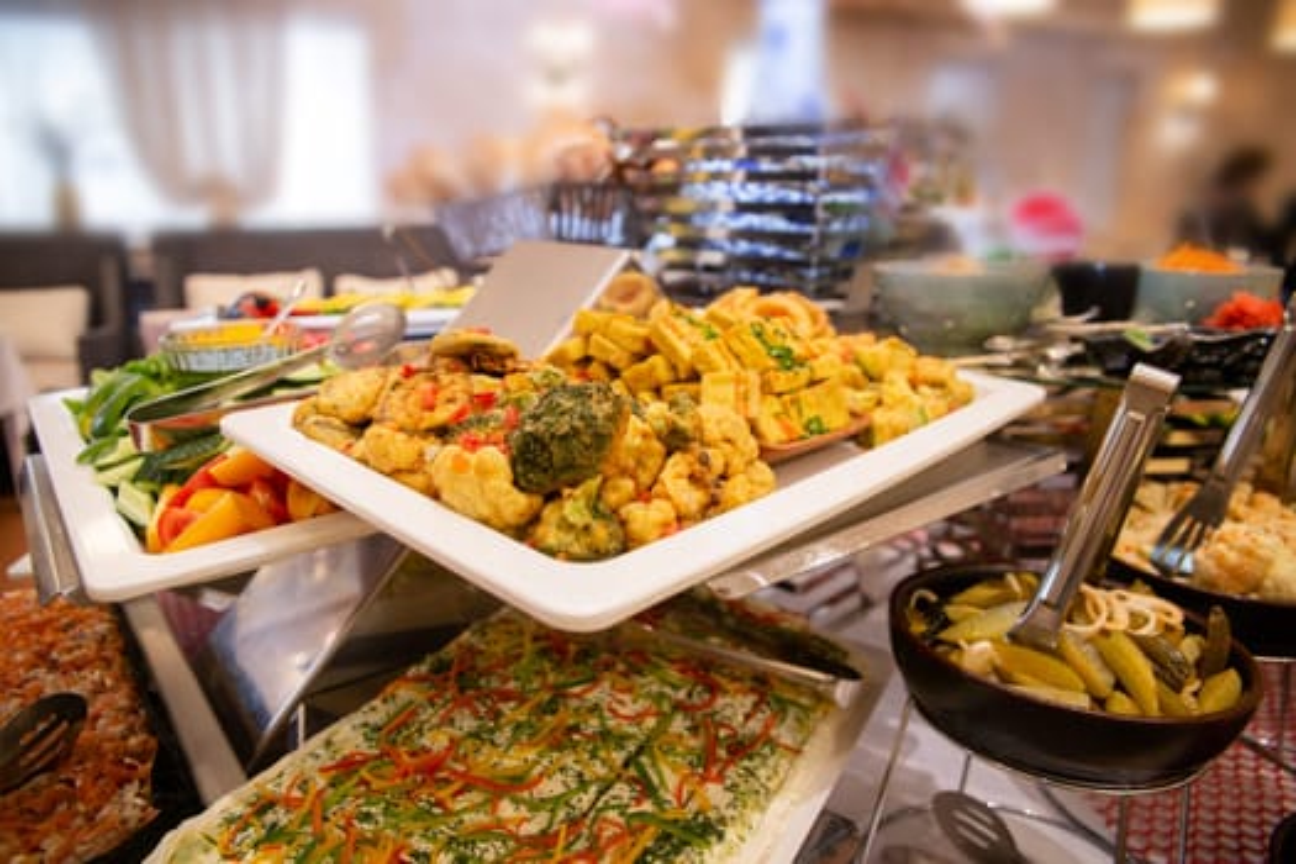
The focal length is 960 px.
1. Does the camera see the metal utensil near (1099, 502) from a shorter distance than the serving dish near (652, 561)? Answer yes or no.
no
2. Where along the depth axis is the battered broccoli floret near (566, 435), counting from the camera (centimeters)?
It's 59.0 centimeters away.
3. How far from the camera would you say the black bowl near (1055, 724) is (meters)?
Somewhere near 0.626 meters.
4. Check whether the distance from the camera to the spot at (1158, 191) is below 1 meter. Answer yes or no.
yes
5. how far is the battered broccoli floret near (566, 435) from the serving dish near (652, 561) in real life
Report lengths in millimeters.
roughly 104 millimeters
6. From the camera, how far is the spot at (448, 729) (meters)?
Somewhere near 0.801 meters.
